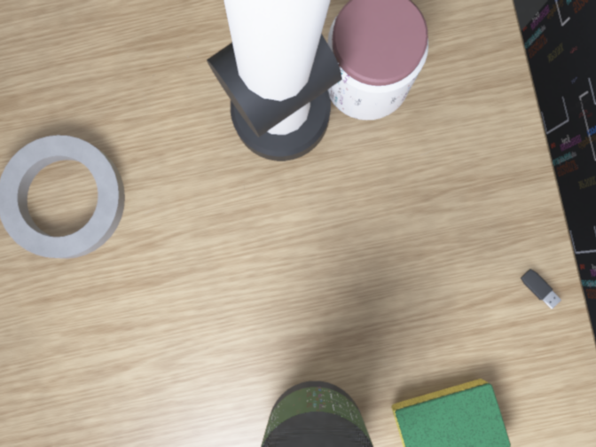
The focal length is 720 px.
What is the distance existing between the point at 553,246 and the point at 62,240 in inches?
17.80

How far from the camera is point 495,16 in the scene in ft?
2.258

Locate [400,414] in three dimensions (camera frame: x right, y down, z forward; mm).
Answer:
(89, 166, 628)

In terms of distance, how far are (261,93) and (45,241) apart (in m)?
0.280

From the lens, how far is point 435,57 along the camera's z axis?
2.251 ft

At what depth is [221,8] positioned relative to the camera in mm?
693

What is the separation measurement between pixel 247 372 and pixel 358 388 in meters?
0.103

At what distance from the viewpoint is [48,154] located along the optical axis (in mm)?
660

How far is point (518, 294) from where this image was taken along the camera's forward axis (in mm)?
668

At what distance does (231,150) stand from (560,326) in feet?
1.131

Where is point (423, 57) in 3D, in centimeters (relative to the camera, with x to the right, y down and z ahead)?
(10.0, -13.3, 57.7)

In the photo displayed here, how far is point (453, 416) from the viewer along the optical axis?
62.7 centimetres

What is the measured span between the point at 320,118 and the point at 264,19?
337 mm

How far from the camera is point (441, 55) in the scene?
686 mm

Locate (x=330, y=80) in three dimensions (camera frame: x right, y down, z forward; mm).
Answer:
(24, -105, 528)

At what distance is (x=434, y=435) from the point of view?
24.65 inches

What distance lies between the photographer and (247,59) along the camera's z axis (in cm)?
41.0
